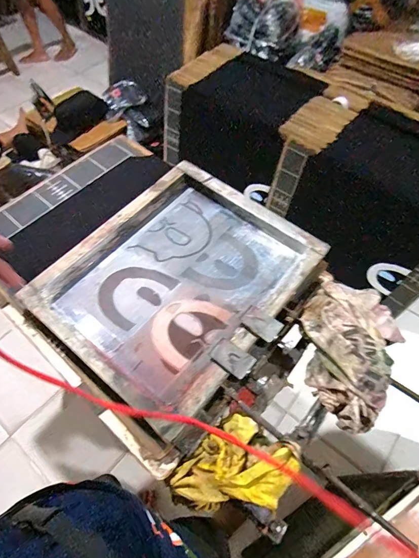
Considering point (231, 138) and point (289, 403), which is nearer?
point (289, 403)

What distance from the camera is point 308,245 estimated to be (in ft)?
2.668

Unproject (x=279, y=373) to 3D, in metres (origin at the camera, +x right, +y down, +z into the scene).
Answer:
(0.152, 0.209, 0.708)

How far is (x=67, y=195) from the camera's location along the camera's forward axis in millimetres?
960

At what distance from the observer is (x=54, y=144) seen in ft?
6.450

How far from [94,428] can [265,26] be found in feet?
6.739

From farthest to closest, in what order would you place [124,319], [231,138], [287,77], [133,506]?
[231,138], [287,77], [124,319], [133,506]

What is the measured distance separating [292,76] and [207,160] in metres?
0.589

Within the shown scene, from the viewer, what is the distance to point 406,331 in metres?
1.594

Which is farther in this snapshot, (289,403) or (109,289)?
(289,403)

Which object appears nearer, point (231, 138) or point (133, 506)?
point (133, 506)

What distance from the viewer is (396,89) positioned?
155.8cm

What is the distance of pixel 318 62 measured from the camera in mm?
1714

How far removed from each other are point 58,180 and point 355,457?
4.963 ft

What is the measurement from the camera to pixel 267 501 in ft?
1.714

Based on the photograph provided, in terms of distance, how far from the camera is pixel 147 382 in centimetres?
66.8

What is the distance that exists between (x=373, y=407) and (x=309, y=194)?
1.117 m

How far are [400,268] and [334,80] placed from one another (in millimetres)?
997

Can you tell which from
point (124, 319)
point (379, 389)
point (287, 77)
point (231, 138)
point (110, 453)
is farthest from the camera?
point (231, 138)

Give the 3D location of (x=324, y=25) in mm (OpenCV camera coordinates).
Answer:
(559, -1235, 1697)

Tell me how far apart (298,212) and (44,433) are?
1.455 m

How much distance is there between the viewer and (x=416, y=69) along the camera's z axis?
1488mm

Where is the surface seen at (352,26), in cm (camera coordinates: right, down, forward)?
(67.9, -120.0, 166.3)
